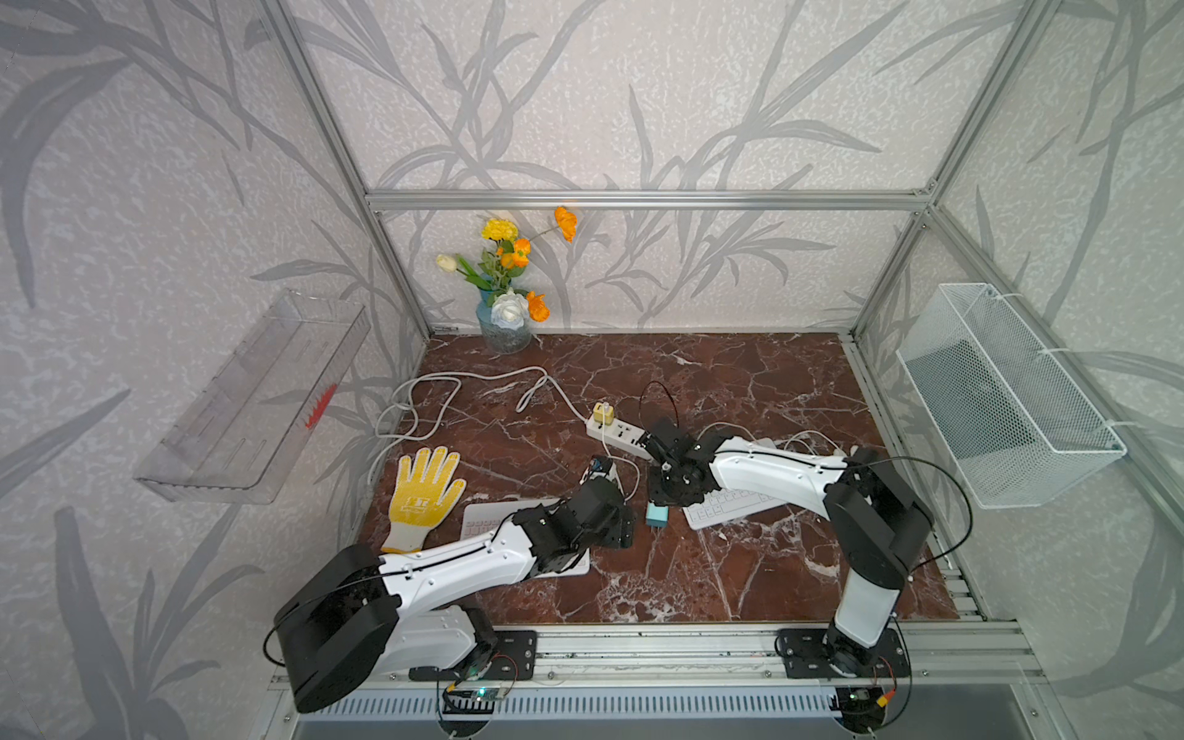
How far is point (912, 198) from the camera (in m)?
0.956
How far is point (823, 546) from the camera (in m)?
0.871
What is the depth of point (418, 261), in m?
1.097
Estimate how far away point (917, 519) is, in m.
0.501
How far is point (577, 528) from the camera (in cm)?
63.0
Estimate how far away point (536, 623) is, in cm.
79.0
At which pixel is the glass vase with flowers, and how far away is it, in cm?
(505, 314), 90.1 cm
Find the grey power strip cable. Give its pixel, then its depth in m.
(449, 375), 1.137 m
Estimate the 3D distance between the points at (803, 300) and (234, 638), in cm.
131.9
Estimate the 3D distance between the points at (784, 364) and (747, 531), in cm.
46.9
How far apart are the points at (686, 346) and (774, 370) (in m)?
0.234
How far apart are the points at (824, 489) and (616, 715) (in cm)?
50.8
